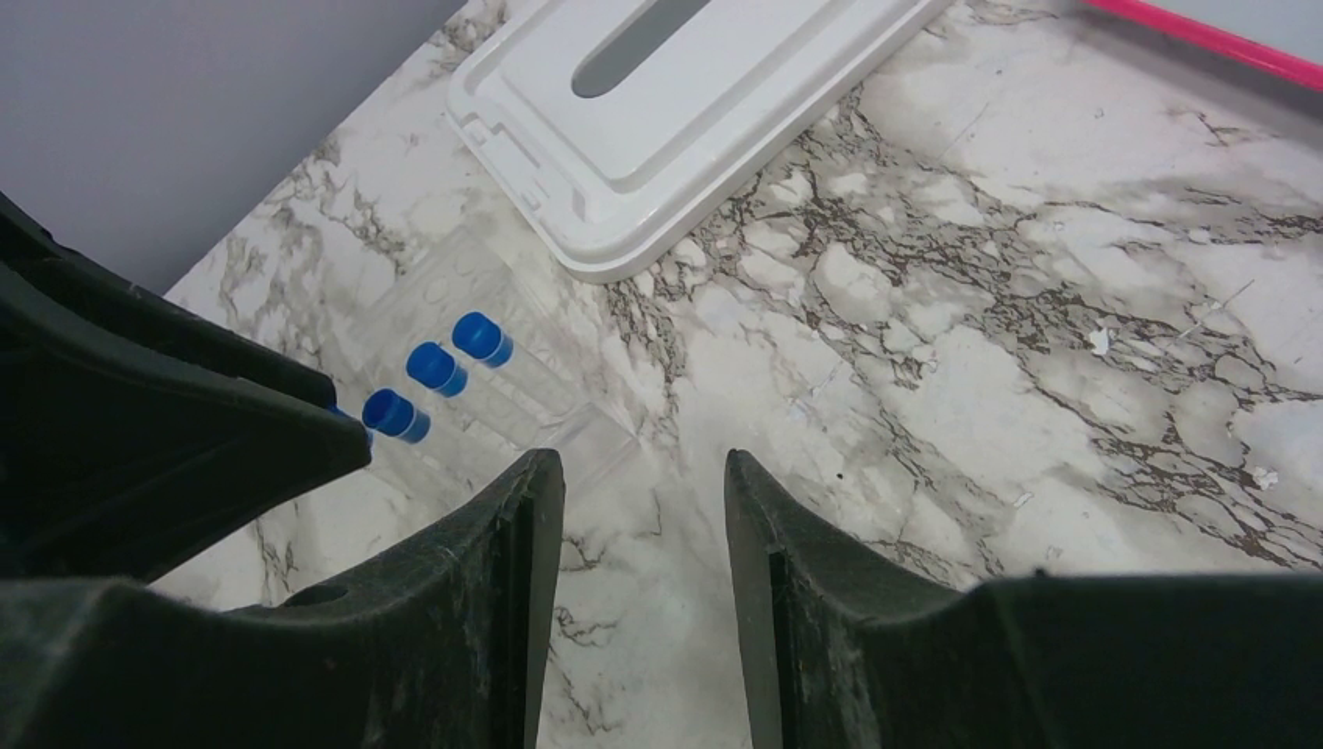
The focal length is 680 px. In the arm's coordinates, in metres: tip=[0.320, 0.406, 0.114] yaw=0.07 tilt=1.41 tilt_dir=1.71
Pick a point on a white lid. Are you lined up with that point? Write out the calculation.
White lid: pixel (618, 164)
Going straight down, the gripper lands at: (762, 567)
Gap right in the image ≈ -0.047 m
Gap up in the image ≈ 0.185 m
Image right, in the arm's axes = (cos(yaw), sin(yaw)) = (cos(0.07), sin(0.07)) = (0.998, 0.070)
Image up, in the arm's axes = (-sin(yaw), cos(yaw)) = (-0.070, 0.998)
Move = gap right * image right + gap up * image up = -0.047 * (0.998, 0.070) + 0.185 * (-0.070, 0.998) = (-0.060, 0.181) m
Goal = tip + move = (0.320, 0.406) + (-0.060, 0.181) = (0.260, 0.587) m
Length of the move = sqrt((-0.060)^2 + 0.181^2) = 0.191 m
Lined up (within 0.02 m)? 0.191 >= 0.02, so no
